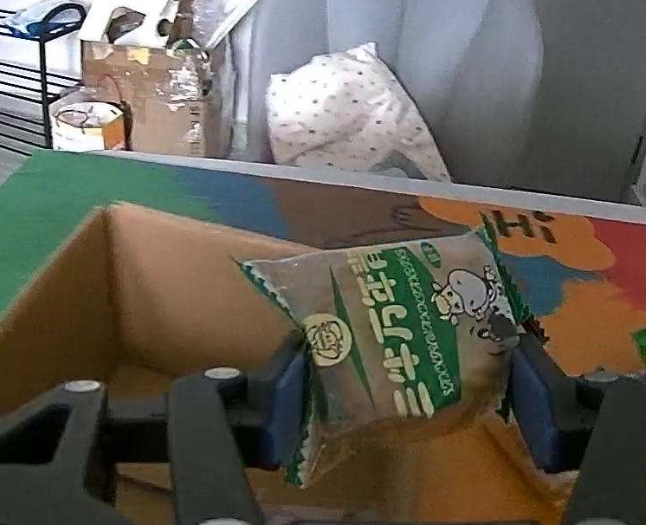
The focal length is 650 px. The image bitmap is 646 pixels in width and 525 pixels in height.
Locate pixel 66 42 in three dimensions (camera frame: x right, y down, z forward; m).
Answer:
(-0.807, -0.644, 1.790)

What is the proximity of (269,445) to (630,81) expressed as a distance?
2083 mm

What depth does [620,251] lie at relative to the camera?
49.3 cm

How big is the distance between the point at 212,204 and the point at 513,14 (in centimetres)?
68.0

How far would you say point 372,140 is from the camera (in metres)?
1.000

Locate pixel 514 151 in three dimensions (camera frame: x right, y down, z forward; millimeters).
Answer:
(301, -174, 974)

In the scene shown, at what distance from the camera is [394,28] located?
1024 mm

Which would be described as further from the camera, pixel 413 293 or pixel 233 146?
pixel 233 146

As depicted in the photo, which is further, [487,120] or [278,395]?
[487,120]

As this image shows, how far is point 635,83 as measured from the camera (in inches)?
72.48

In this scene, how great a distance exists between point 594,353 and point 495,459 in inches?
4.72

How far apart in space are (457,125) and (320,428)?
951mm

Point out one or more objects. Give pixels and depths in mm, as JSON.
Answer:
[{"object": "open cardboard box", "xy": [74, 282], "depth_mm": 271}, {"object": "spotted pillow", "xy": [352, 118], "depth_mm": 963}, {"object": "green-and-brown snack packet", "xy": [403, 334], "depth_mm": 142}]

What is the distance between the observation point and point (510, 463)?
315 millimetres

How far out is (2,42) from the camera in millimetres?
2023

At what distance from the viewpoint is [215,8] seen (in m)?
1.670

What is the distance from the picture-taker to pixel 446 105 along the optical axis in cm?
103.3

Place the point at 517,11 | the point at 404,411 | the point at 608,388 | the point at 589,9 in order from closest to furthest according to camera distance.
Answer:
the point at 608,388, the point at 404,411, the point at 517,11, the point at 589,9
